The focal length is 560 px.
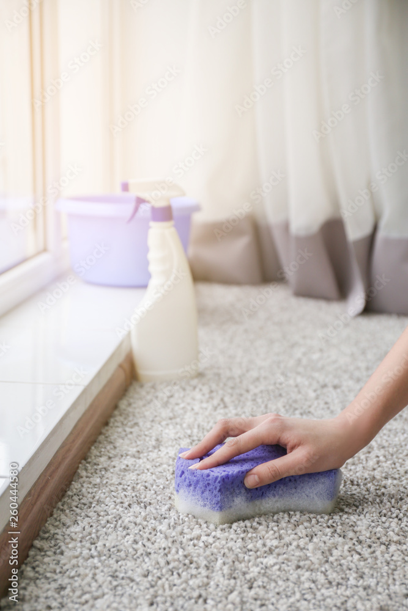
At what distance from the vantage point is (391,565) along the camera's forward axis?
21.7 inches

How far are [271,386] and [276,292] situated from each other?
0.65 m

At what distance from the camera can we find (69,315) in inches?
44.5

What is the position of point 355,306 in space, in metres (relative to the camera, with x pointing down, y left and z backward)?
(0.00, -0.39, -1.42)

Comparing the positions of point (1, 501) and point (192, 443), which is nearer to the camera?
point (1, 501)

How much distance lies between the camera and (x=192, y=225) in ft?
5.50

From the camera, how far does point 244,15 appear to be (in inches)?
58.6

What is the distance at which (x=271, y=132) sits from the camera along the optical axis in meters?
1.51

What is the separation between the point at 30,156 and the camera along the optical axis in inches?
50.0

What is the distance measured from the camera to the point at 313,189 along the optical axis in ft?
4.80

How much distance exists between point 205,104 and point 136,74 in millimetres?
364

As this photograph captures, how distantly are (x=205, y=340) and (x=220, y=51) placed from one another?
81 centimetres

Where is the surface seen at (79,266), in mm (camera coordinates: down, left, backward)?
(-93, 299, -1337)

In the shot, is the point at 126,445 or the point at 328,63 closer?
the point at 126,445

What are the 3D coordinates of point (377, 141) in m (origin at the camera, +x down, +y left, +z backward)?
(-0.40, -0.43, -1.37)

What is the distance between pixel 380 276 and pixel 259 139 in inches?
19.6

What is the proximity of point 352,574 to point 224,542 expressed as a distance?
129 mm

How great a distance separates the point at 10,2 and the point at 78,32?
1.43 feet

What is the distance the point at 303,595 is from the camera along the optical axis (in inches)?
20.2

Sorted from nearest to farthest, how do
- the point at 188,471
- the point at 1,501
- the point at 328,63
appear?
the point at 1,501 < the point at 188,471 < the point at 328,63

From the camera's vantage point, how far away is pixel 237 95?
1.54 m

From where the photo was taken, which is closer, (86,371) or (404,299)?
(86,371)

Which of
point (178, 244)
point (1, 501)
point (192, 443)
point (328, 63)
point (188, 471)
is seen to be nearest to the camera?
point (1, 501)
